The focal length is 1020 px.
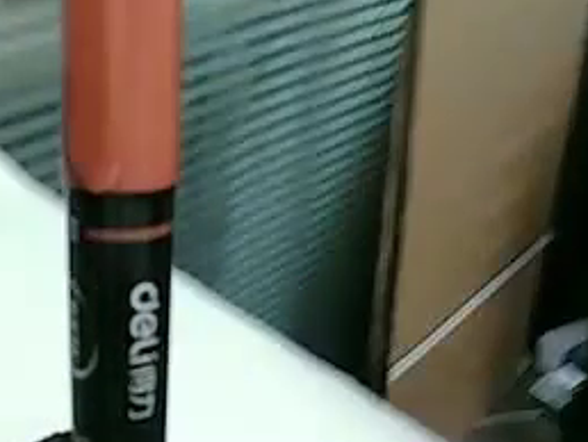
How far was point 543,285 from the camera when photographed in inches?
61.18

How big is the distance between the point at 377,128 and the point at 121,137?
1.073 meters

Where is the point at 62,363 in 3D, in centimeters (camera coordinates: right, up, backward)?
(-13.0, -8.0, -56.6)

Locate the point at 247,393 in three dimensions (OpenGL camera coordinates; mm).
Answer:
(-25, -95, -567)

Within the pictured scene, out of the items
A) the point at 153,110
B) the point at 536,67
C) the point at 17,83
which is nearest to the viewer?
the point at 153,110

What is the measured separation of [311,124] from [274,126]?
2.25 inches

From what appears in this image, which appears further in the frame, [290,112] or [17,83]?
[290,112]

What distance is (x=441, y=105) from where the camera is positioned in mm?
1137

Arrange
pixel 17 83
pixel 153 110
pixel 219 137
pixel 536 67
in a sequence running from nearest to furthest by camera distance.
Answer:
pixel 153 110
pixel 17 83
pixel 219 137
pixel 536 67

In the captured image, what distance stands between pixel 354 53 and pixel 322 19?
6.2 cm

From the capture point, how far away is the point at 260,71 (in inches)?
41.21

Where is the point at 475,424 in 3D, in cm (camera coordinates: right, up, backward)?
(26.6, -30.2, -154.7)

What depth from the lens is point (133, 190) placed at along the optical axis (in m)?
0.115

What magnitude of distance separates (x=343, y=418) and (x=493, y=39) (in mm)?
724

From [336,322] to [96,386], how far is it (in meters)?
1.248

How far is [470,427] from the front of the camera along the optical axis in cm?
153.6

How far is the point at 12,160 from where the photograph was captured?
0.841 meters

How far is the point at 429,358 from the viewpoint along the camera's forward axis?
132.7 centimetres

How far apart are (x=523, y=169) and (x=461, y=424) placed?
38.6cm

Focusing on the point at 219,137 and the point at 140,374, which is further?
the point at 219,137

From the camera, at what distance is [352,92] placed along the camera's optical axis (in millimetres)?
1133

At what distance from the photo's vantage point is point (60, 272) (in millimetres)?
636

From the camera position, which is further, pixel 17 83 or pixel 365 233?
pixel 365 233
